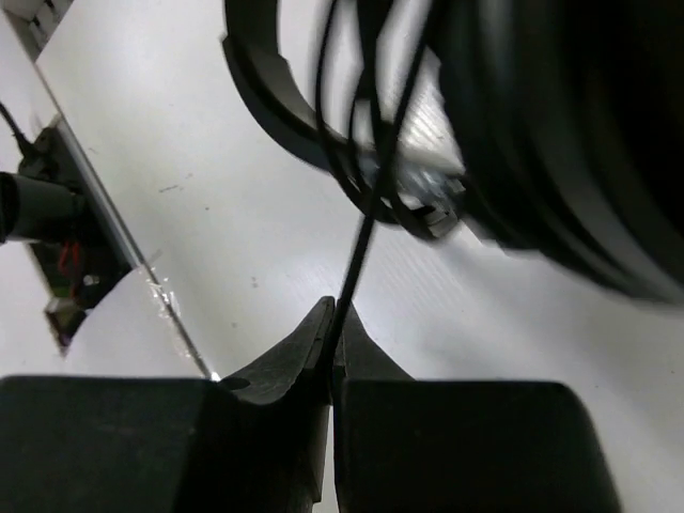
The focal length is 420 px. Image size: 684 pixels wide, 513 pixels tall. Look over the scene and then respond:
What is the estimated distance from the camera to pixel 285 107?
11.7cm

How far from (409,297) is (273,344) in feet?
0.384

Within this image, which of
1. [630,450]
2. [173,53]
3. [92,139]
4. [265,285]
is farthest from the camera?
[92,139]

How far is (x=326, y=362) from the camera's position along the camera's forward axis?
0.089 meters

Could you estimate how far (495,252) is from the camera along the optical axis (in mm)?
263

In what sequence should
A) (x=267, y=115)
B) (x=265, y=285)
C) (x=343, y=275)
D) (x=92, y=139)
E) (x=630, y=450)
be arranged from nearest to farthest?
(x=267, y=115) → (x=630, y=450) → (x=343, y=275) → (x=265, y=285) → (x=92, y=139)

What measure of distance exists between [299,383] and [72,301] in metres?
0.447

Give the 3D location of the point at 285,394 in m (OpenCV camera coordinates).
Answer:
(-0.010, 0.022, 0.064)

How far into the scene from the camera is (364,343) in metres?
0.100

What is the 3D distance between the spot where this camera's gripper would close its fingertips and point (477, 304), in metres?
0.146

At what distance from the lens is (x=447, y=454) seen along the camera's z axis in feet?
0.099

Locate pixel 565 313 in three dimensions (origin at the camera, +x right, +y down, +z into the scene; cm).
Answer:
(12.6, 3.5, 24.5)

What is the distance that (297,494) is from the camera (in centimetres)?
7.2

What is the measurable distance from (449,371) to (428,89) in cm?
18.9

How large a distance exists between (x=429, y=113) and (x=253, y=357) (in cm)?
22.6

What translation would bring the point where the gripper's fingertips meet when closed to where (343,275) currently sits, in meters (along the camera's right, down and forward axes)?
(0.000, -0.003, 0.156)

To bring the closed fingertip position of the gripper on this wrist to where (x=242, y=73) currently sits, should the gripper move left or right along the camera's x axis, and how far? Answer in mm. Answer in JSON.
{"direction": "left", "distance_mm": 25}

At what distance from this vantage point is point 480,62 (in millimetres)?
58

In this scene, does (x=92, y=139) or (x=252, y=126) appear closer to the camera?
(x=252, y=126)

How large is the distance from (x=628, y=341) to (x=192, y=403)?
263 mm

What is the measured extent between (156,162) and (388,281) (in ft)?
0.821

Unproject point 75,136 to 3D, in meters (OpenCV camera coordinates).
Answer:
(-0.292, -0.124, 0.438)

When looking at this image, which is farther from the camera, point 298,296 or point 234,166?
point 234,166

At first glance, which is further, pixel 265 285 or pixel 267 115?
pixel 265 285

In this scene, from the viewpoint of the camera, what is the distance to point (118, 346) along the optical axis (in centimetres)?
39.3

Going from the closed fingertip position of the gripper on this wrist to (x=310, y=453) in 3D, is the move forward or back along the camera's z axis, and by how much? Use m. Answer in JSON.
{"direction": "back", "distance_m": 0.082}

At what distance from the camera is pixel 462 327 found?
0.269m
